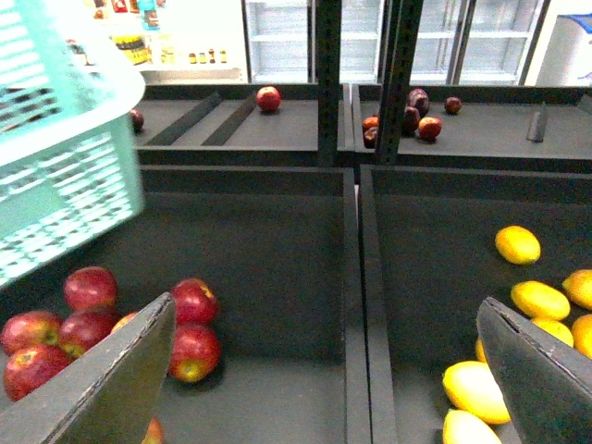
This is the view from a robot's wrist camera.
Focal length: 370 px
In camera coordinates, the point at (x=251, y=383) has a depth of 499 mm.
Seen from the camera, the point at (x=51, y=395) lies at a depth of 64 mm.
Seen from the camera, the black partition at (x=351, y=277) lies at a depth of 610 mm.
